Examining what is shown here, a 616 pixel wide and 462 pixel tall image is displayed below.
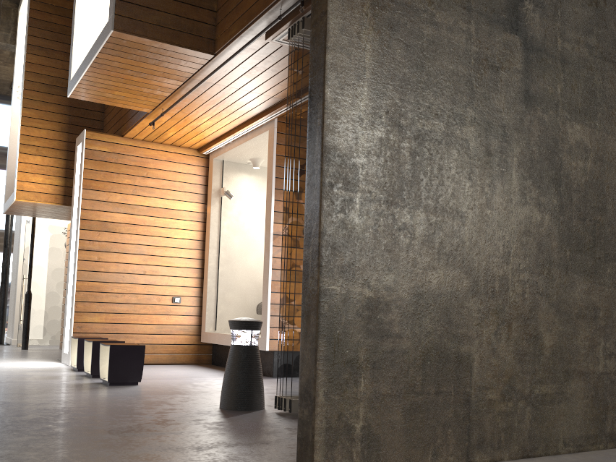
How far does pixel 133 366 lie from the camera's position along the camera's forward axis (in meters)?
6.11

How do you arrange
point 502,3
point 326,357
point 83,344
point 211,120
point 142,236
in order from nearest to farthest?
1. point 326,357
2. point 502,3
3. point 83,344
4. point 211,120
5. point 142,236

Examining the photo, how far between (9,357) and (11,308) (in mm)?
3932

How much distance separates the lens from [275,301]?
7320 mm

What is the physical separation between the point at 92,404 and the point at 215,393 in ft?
4.08

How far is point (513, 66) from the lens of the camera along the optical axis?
3632 millimetres

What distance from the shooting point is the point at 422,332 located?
312 cm

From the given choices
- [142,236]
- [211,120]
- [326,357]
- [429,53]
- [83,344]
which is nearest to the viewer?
[326,357]

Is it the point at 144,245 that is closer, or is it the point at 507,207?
the point at 507,207

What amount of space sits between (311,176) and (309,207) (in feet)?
0.48

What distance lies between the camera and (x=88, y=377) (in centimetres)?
668

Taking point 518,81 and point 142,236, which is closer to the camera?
point 518,81

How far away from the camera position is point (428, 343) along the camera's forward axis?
313cm

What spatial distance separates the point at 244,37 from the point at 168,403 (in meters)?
3.10

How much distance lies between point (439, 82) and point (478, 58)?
0.34 metres

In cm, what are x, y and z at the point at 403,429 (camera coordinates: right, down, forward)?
(45, 94, 300)

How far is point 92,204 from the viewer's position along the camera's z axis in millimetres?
8387

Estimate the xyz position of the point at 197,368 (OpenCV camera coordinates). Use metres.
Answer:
(-1.45, 1.81, 8.33)

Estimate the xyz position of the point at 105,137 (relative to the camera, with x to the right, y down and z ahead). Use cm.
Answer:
(-270, -125, 857)

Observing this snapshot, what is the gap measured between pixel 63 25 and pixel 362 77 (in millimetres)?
7967

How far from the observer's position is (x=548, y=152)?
3.71 metres

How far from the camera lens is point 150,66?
619 centimetres

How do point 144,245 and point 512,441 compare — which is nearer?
point 512,441
